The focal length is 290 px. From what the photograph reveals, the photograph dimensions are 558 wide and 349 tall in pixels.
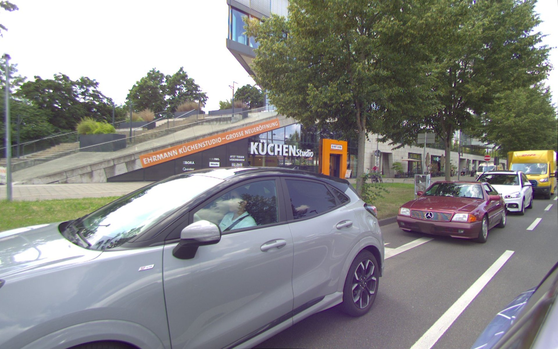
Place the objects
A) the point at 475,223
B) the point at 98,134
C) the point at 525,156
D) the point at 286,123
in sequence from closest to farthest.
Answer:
the point at 475,223 < the point at 525,156 < the point at 98,134 < the point at 286,123

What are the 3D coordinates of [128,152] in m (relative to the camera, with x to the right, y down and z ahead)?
(-9.59, -1.18, 18.79)

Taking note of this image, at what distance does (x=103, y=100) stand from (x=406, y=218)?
4857 cm

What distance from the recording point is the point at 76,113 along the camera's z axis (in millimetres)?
38217

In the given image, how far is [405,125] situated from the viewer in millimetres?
17428

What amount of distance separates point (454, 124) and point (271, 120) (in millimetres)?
13611

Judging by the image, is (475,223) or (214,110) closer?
(475,223)

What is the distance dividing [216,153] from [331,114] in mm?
12196

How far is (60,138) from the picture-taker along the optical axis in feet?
118

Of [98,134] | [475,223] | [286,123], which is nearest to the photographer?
[475,223]

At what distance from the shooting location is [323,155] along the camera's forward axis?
96.6ft

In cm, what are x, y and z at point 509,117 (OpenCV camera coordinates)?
(2495, -551, 3077)

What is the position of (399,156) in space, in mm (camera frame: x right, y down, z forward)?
(18080, -1981, 41978)

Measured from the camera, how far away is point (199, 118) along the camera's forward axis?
29459mm

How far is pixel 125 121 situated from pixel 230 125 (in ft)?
38.6

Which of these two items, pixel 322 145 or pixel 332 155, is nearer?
pixel 322 145

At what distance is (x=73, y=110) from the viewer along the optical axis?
3808 cm

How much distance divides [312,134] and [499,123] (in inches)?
1031

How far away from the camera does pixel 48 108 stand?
37743 millimetres

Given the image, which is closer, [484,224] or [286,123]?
[484,224]

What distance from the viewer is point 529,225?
8.22 m

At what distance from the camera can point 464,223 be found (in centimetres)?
596

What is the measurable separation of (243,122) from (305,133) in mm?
23738
